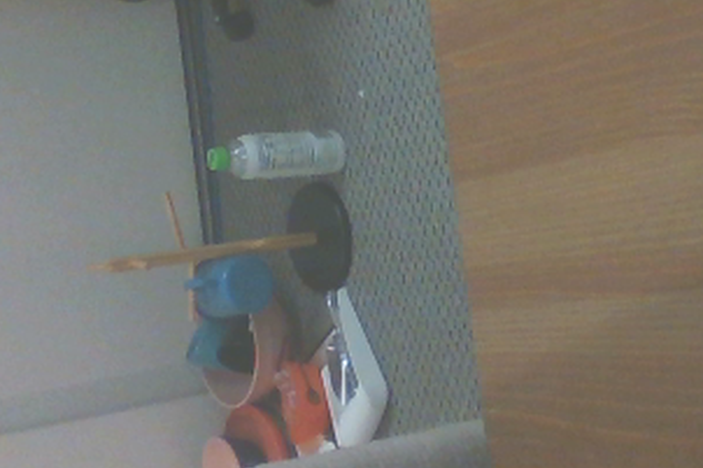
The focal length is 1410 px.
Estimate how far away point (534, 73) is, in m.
0.449
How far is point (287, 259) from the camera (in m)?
1.623
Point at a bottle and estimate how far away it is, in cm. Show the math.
Position in the image: (275, 157)
Opposite edges: (207, 160), (345, 151)
Span in pixels = √((345 - 207)² + (160 - 151)²) = 138 px
True span ≈ 15.5 cm
Depth = focal length × true span / span in pixels = 1410 × 15.5 / 138 = 158.4 cm
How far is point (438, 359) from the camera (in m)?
1.396
